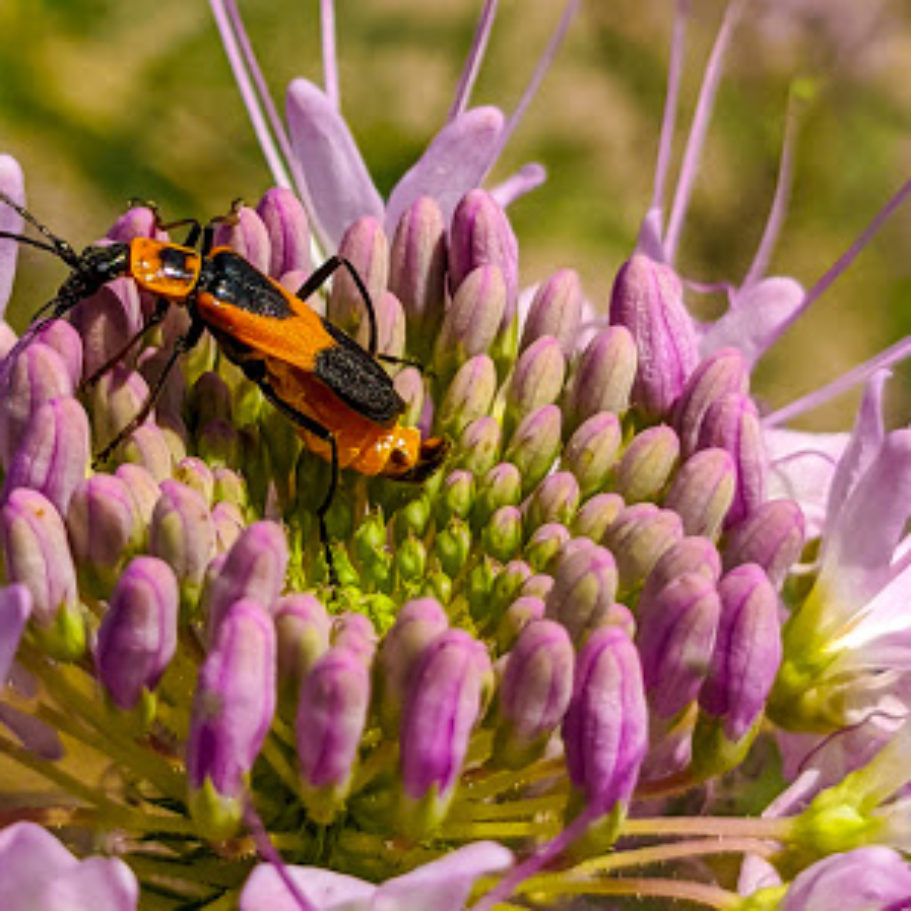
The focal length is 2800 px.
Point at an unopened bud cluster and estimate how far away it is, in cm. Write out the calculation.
Location: (440, 574)
Edges: (1, 513), (793, 562)
Size in pixels = √((793 - 1)² + (562 - 513)²) = 794 px
Real size ≈ 2.4 cm
Distance = focal length · real size / size in pixels = 2800 · 2.4 / 794 = 8.5 cm
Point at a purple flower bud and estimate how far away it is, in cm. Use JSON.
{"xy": [233, 714], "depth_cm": 7.7}
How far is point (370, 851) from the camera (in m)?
0.08
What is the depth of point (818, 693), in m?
0.09
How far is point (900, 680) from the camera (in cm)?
8.7
